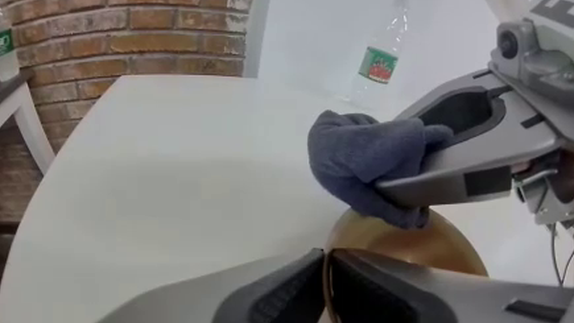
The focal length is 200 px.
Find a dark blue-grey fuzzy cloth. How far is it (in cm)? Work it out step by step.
Location: (354, 150)
Edges: (307, 142), (415, 174)
Apparent size = √((415 - 307)² + (174 - 142)²) = 113 px
Physical size ≈ 6.1 cm
Depth = focal length · physical size / apparent size = 200 · 6.1 / 113 = 10.8 cm
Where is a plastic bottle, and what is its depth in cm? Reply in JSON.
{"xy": [372, 78], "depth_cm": 34.5}
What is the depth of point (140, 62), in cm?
37.3
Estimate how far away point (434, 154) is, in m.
0.10
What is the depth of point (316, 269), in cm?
8.6
